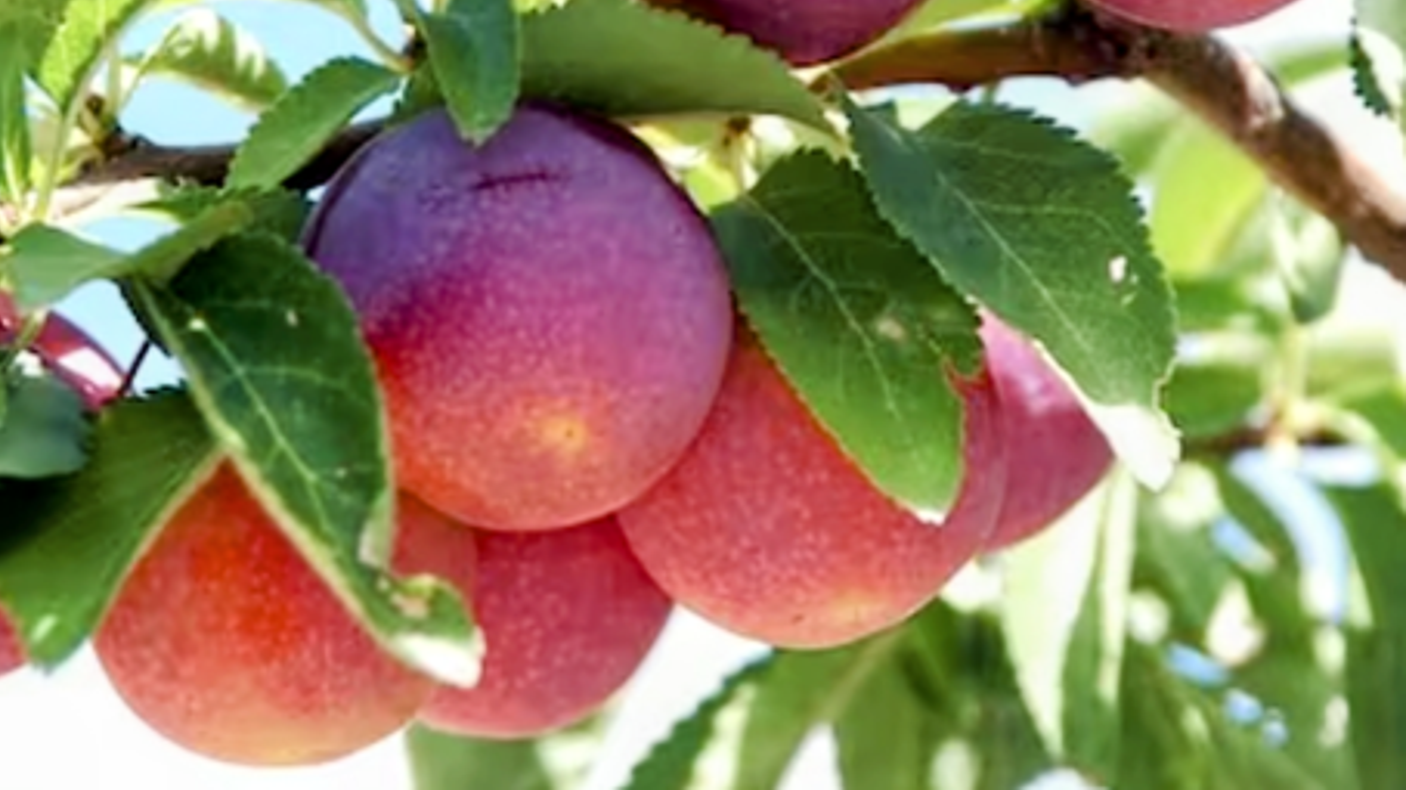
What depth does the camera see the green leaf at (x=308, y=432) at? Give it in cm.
61.9
